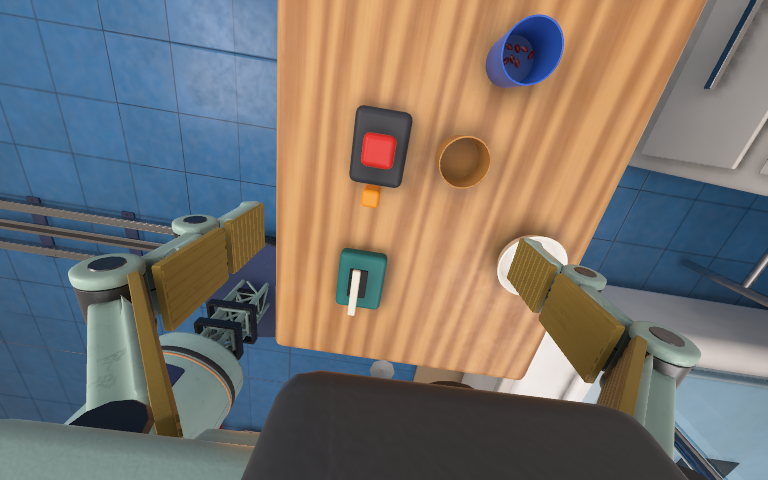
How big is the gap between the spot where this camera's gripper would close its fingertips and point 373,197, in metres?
0.212

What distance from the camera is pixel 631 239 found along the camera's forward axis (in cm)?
135.5

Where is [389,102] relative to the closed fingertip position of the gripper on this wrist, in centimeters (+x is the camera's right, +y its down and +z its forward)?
(0.4, -21.8, 25.2)

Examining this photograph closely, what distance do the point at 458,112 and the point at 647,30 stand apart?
275 millimetres

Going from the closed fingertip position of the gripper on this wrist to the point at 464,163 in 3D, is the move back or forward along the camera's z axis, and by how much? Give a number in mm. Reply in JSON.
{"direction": "forward", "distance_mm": 276}

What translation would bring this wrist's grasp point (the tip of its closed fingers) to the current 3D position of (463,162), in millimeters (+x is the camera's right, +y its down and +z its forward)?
(128, -129, 276)

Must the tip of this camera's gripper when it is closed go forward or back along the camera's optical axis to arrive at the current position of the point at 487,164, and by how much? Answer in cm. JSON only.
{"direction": "forward", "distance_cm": 22.9}

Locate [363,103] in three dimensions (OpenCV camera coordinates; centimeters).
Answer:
(-3.2, -21.6, 46.0)

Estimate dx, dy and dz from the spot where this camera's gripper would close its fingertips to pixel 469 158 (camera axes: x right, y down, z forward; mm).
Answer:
(137, -135, 273)

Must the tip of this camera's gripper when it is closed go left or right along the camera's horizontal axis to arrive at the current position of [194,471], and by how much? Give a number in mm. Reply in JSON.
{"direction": "left", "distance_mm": 27}

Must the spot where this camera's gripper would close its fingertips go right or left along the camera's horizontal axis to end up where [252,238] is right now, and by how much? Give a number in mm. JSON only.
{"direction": "left", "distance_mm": 88}

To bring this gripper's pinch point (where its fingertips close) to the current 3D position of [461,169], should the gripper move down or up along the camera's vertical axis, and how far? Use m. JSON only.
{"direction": "up", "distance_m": 0.119}

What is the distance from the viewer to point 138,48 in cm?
112.1

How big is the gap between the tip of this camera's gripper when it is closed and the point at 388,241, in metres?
0.348

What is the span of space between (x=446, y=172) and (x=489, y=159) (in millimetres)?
80

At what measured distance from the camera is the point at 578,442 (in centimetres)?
2.1

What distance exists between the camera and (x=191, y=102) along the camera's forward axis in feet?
3.907

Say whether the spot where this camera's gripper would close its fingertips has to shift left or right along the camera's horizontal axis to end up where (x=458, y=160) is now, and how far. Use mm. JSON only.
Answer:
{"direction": "right", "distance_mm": 119}

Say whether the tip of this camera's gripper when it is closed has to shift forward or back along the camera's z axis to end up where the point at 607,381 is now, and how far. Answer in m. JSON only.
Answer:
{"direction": "back", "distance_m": 0.087}

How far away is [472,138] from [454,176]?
0.076 meters
